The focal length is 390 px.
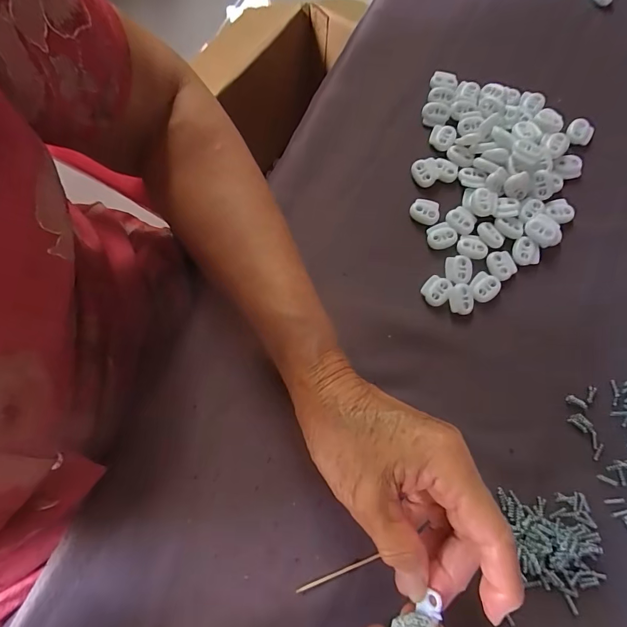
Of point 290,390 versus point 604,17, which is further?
point 604,17

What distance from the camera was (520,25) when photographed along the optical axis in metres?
0.364

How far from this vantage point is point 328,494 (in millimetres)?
255

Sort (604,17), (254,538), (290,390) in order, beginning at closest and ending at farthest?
(290,390) → (254,538) → (604,17)

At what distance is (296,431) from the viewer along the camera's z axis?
26.3cm

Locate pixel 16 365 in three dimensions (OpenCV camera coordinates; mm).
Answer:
(-131, 23, 174)

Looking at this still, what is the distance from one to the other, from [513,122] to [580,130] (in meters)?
0.054

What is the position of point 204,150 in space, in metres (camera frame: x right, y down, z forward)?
(-0.069, -0.103, 0.249)

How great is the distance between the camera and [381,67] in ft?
1.077

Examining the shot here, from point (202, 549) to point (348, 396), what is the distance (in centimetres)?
14.2

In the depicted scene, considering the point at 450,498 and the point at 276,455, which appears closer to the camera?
the point at 450,498

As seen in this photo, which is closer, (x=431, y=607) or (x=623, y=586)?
(x=431, y=607)

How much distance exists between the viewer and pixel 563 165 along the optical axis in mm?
311

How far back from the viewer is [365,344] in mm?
279

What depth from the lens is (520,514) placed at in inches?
9.91

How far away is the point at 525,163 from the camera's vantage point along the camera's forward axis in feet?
0.973

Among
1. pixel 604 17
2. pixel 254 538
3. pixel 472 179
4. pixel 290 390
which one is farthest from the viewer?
pixel 604 17

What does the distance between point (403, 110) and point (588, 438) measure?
280 millimetres

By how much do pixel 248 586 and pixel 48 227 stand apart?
0.233 m

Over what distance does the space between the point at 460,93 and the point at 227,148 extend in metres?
0.205

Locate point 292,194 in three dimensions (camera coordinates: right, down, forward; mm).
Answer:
(-17, -94, 310)

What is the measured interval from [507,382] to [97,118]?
1.002 feet

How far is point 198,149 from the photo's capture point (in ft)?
0.816
